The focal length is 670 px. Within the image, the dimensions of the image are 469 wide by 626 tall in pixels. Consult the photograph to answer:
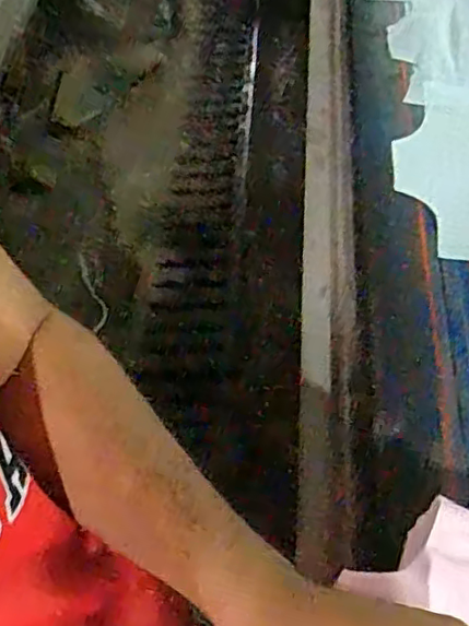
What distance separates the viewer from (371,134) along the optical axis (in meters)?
0.83

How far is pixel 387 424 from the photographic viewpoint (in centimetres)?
57.6

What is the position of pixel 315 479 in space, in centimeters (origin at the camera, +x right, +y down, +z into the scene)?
(6.9, 14.0, 55.0)

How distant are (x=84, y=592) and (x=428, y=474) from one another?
306 millimetres

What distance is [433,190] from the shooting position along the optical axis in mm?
761

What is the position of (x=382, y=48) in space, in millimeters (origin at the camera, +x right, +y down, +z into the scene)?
(207, -362, 946)

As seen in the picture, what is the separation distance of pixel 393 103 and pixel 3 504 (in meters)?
0.73

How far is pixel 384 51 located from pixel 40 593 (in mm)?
851

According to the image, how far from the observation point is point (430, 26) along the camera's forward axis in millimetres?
962

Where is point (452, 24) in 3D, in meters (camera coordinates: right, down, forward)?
(0.308, -0.402, 0.956)

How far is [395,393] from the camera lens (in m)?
0.59

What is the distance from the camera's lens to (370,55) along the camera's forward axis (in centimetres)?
94.1

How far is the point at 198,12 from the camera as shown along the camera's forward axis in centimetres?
242.2

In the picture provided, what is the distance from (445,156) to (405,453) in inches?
15.57

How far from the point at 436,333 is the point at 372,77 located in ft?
1.40

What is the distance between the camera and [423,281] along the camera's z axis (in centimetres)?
67.4

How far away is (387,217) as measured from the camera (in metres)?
0.75
